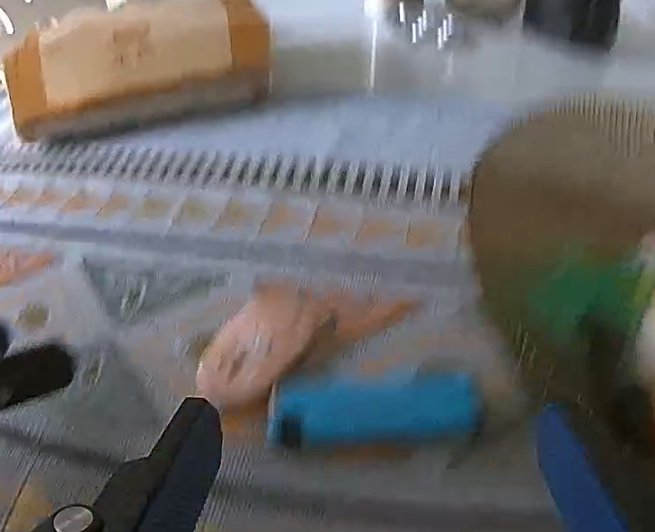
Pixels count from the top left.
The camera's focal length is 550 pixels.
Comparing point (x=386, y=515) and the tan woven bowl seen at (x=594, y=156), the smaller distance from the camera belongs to point (x=386, y=515).
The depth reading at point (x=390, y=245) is 28.5 cm.
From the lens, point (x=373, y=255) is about 28.0 cm away.
